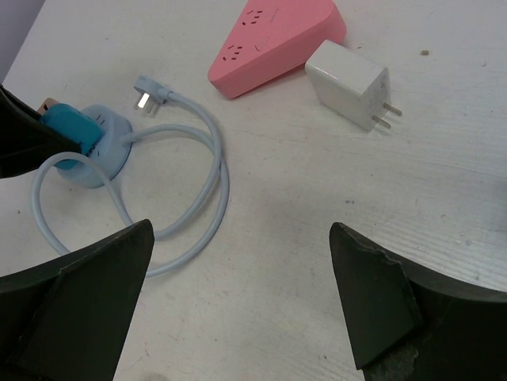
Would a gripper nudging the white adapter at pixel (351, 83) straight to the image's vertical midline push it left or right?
left
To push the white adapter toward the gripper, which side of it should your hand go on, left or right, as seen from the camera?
right
